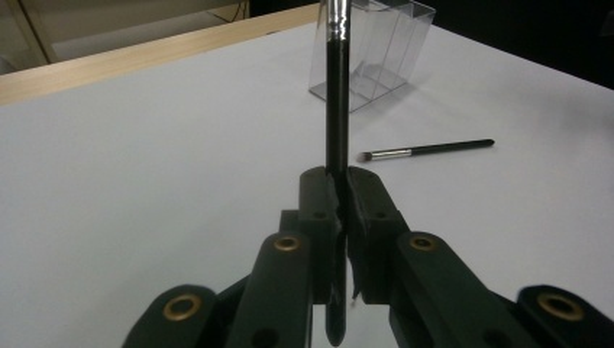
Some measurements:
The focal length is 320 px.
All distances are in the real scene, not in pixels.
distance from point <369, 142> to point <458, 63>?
Approx. 261 millimeters.

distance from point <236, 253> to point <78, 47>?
Approx. 1457 millimeters.

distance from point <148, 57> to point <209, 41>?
Approx. 91 millimeters.

